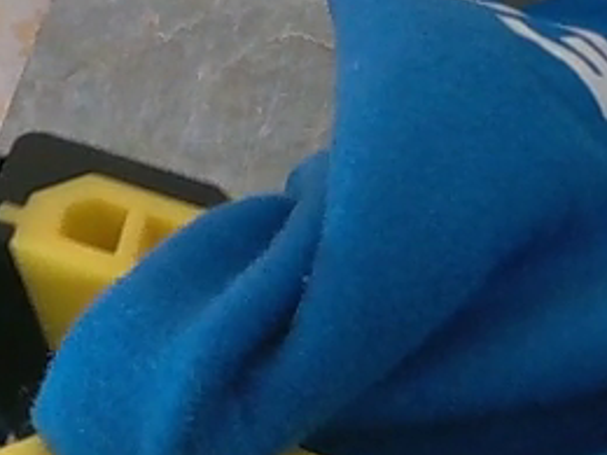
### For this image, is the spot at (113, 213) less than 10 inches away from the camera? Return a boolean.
true

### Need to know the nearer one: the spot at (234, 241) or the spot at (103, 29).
the spot at (234, 241)

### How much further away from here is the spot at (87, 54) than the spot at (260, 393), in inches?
~19.0 inches

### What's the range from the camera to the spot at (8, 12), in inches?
~26.7 inches

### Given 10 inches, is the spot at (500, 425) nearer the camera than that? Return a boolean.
true

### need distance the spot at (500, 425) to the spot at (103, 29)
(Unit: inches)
~19.0 inches

